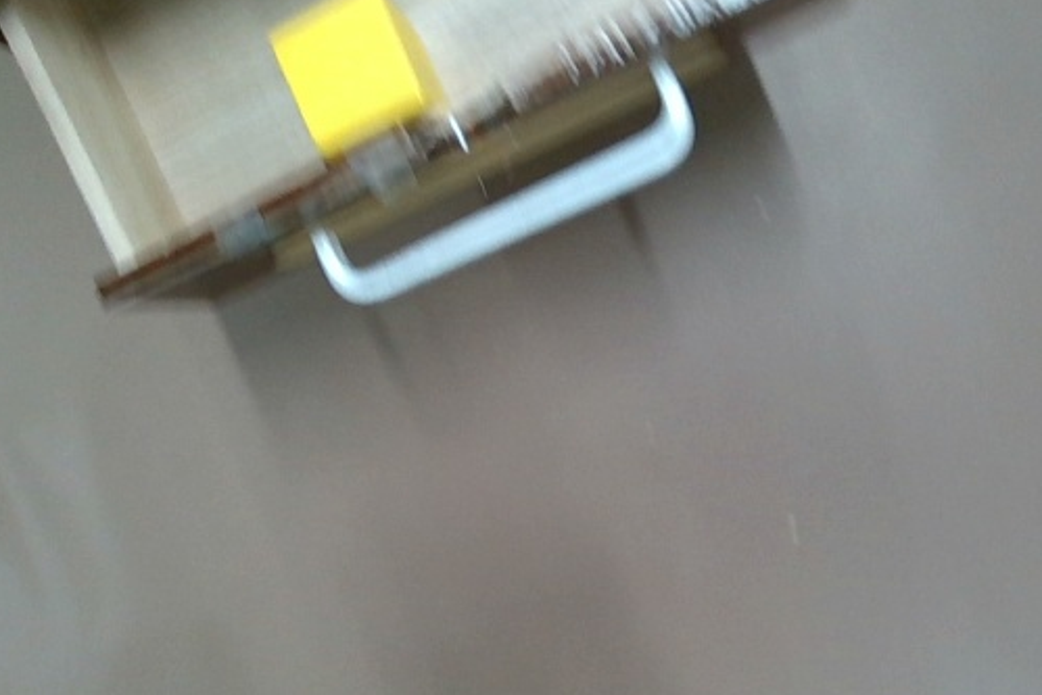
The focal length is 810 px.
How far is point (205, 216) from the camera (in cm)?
37.6
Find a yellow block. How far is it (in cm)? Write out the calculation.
Pixel: (360, 76)
Opposite edges: (323, 2), (387, 129)
Apparent span = √((387 - 323)² + (129 - 2)²) = 142 px
Physical span ≈ 5.5 cm
Distance = focal length × physical span / apparent span = 810 × 5.5 / 142 = 31.4 cm
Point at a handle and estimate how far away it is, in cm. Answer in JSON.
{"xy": [652, 151], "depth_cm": 31.0}
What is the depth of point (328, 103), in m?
0.318
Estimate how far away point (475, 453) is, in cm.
50.5
